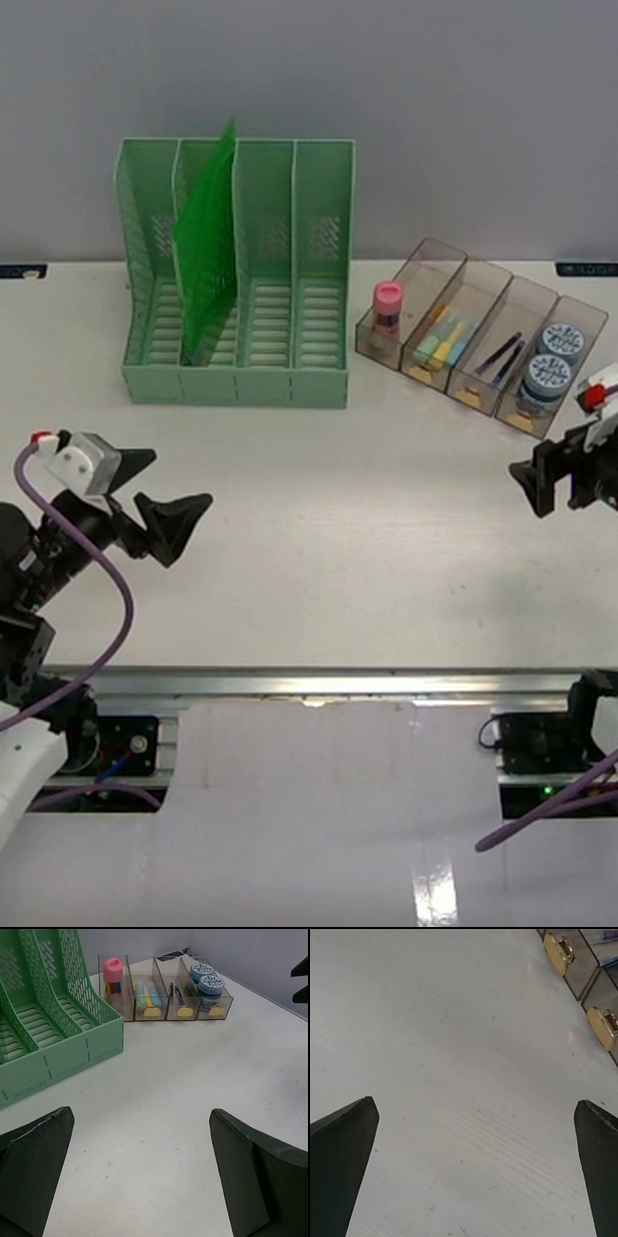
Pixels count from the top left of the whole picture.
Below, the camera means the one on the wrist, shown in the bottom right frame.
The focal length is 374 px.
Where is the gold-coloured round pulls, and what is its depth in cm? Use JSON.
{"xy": [558, 952], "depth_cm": 32.9}
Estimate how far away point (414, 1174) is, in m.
0.304
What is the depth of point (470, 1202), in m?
0.299
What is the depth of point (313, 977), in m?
0.358
